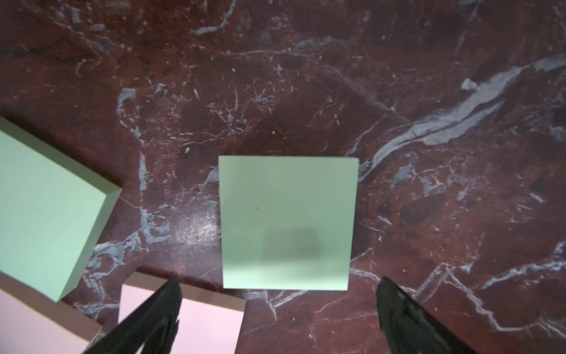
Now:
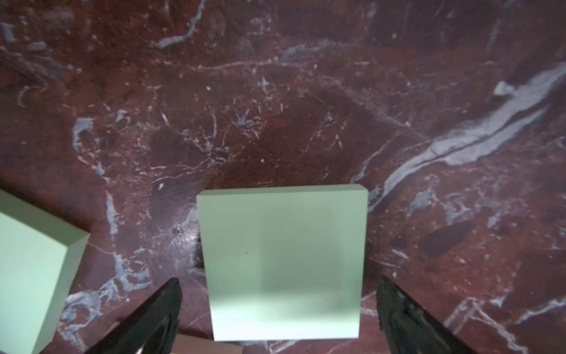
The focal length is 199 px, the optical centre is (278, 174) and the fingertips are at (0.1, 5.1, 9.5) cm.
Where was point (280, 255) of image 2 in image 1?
[284, 215]
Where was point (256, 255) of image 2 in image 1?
[264, 215]
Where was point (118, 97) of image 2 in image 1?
[159, 73]
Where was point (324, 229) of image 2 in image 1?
[322, 192]
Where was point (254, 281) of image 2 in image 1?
[259, 239]
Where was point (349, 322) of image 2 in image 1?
[340, 282]
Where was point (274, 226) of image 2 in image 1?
[281, 187]
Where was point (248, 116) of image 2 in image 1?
[264, 94]
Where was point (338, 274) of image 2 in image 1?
[332, 232]
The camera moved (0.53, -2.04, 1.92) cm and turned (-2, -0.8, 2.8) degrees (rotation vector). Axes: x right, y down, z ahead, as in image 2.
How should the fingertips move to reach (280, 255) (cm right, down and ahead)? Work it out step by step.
Same point in image 1: (284, 215)
Lens distortion: small
Without the rotation = (284, 215) rotated by (2, 0.8, -2.8) degrees = (289, 207)
Parallax in y = 207 − 255 = -48 px
Pixels from centre = 207 − 174 = 33 px
Depth = (focal length × move down − pixels from centre × move ahead) / parallax = (199 × (-2.04) − 33 × 1.92) / (-48) = (-405.96 − 63.36) / (-48) = -469.32 / (-48) = 9.8 cm
Right of the camera ≈ 0.1 cm
Down from the camera ≈ 3.7 cm
From the fingertips = (right, down, depth) − fingertips = (0.1, 3.7, 9.8) − (0.1, 5.1, 9.5) = (0.0, -1.4, 0.3) cm
If I closed now, would that point be between the fingertips? maybe
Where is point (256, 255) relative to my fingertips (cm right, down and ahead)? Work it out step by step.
Same point in image 1: (264, 215)
Lens distortion: small
Without the rotation = (264, 215) rotated by (2, 0.8, -2.8) degrees = (269, 208)
Parallax in y = 208 − 255 = -47 px
Pixels from centre = 208 − 174 = 34 px
Depth = (focal length × move down − pixels from centre × move ahead) / parallax = (199 × (-2.04) − 34 × 1.92) / (-47) = (-405.96 − 65.28) / (-47) = -471.24 / (-47) = 10.0 cm
Right of the camera ≈ -1.1 cm
Down from the camera ≈ 3.8 cm
From the fingertips = (right, down, depth) − fingertips = (-1.1, 3.8, 10.0) − (0.1, 5.1, 9.5) = (-1.2, -1.3, 0.5) cm
If I closed now, would that point be between the fingertips? maybe
